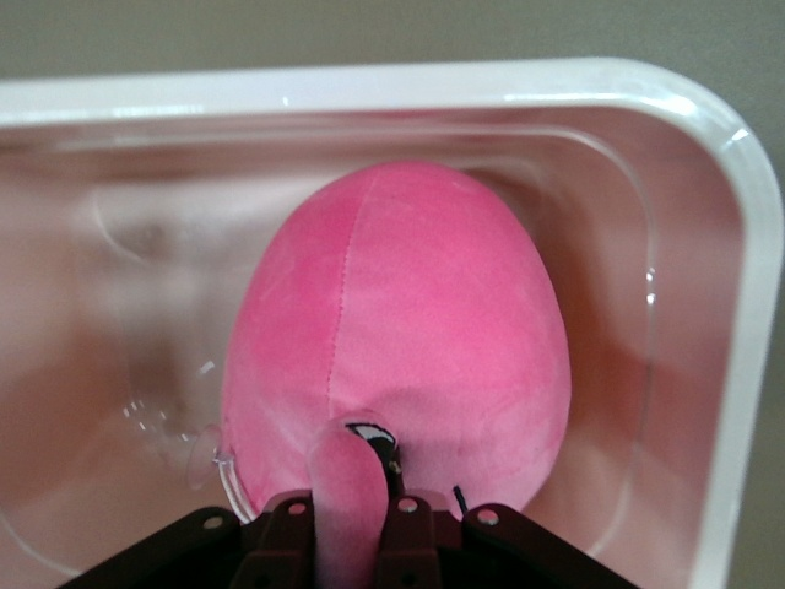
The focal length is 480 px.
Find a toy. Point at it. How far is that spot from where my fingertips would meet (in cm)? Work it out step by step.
Where the fingertips would meet: pixel (364, 469), depth ≈ 16.4 cm
Toy: pixel (399, 315), depth ≈ 16.3 cm
Forward = object depth − fingertip depth = 16.3 − 16.4 = -0.1 cm
Right of the fingertips ≈ 1.2 cm
Down from the fingertips ≈ -5.3 cm
Straight-line distance = √(forward² + right² + down²) = √((-0.1)² + 1.2² + (-5.3)²) = 5.4 cm
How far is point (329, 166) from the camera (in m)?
0.268
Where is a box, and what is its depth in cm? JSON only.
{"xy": [149, 187], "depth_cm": 27.2}
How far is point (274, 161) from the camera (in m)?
0.266
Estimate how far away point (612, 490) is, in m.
0.218
